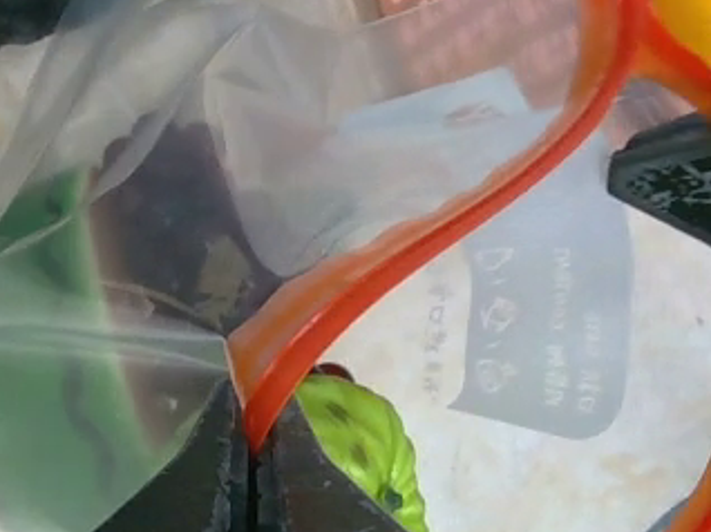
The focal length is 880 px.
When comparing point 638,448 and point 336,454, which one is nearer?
point 336,454

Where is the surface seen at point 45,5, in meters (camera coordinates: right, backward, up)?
(-0.119, -0.325, 0.100)

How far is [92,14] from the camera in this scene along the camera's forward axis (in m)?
0.347

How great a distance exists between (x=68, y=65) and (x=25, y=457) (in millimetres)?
195

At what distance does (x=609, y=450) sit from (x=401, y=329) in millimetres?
151

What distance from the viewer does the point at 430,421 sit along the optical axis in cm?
46.1

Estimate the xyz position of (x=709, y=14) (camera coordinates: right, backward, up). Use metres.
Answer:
(0.195, -0.514, 0.140)

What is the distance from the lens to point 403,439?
0.741ft

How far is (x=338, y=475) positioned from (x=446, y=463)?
371mm

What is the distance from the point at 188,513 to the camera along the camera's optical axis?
3.48 inches

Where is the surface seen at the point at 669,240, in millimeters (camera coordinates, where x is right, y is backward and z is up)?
(187, -550, 15)

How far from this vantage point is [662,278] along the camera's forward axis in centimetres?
54.3

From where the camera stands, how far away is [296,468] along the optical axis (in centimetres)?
10.4

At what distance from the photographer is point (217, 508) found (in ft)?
0.296

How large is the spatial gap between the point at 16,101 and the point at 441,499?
0.288 meters

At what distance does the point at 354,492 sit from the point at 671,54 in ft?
0.442

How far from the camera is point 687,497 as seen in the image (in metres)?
0.535

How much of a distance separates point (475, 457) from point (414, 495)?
0.253 metres

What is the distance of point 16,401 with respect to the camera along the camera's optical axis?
0.221m
